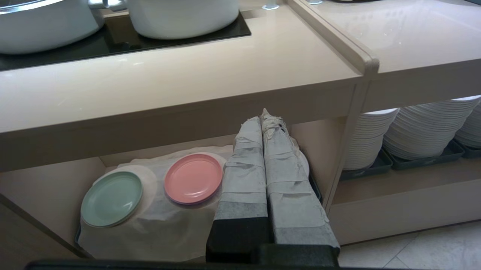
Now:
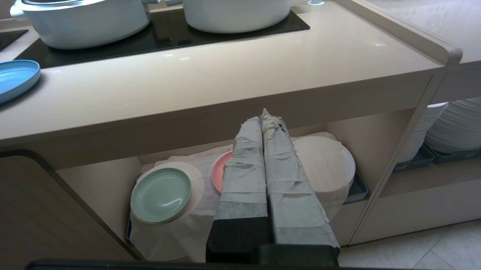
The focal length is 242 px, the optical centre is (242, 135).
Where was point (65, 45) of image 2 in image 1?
[9, 50]
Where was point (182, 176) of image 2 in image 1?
[136, 179]
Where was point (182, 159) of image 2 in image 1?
[143, 162]
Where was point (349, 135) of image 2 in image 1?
[306, 140]
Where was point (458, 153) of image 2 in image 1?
[417, 160]
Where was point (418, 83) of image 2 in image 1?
[340, 91]
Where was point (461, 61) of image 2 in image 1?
[379, 71]
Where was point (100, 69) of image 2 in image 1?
[36, 75]
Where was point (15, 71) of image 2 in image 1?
out of view
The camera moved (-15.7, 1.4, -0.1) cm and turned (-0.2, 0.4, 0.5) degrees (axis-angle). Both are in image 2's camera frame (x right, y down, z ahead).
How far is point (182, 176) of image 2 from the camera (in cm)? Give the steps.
Same point in image 1: (136, 179)
Lens distortion: small
Without the rotation = (136, 179) rotated by (0.2, -0.4, -0.5) degrees = (134, 179)
Disparity in x = 134 - 182 = -48 px
Pixels from centre = 134 - 242 = -108 px
Depth = (focal length * move right - pixels from centre * move ahead) / disparity = (242 * (-15.7) - (-108) * (-0.1)) / (-48) = (-3799.4 - 10.8) / (-48) = -3810.2 / (-48) = 79.4 cm
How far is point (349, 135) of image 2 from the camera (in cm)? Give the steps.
Same point in image 1: (306, 140)
Lens distortion: small
Without the rotation = (306, 140) rotated by (0.2, -0.4, -0.5) degrees = (304, 139)
Disparity in x = 304 - 349 = -45 px
Pixels from centre = 304 - 242 = 62 px
Depth = (focal length * move right - pixels from centre * move ahead) / disparity = (242 * (-15.7) - 62 * (-0.1)) / (-45) = (-3799.4 - (-6.2)) / (-45) = -3793.2 / (-45) = 84.3 cm
